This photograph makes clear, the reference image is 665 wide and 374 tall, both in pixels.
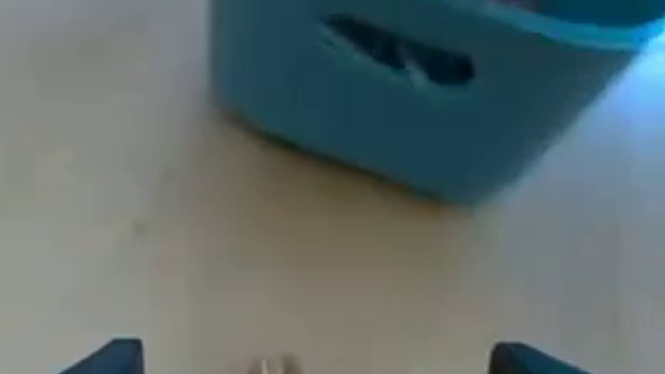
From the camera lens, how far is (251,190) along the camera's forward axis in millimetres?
184

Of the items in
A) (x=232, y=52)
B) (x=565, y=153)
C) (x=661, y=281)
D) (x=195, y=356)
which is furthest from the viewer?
(x=565, y=153)

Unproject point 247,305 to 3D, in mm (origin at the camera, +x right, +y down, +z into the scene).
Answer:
(-19, 26, 162)

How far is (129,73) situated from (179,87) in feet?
0.045

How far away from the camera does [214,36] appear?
18.2 cm

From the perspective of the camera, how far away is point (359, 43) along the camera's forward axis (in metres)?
0.167

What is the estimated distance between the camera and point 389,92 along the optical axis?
0.571 feet

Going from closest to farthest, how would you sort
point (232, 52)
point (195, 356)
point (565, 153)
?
point (195, 356) → point (232, 52) → point (565, 153)

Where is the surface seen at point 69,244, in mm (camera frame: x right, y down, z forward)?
(-58, 12, 160)

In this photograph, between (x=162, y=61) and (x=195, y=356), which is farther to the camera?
(x=162, y=61)

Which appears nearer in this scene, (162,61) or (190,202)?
(190,202)

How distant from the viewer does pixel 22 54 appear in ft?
0.636

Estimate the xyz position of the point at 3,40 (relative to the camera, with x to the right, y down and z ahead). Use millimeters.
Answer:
(-88, -39, 196)

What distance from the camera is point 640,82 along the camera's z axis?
26.0 centimetres

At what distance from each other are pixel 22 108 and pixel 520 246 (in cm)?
12.9

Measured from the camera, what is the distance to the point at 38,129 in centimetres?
17.9

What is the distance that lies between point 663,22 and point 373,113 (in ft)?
0.197

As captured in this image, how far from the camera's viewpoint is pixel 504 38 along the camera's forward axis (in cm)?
15.6

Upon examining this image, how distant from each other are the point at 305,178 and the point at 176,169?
3.2 cm

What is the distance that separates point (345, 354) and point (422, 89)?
0.195 feet

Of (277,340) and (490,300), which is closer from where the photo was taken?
(277,340)

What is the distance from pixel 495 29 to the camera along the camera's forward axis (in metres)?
0.155
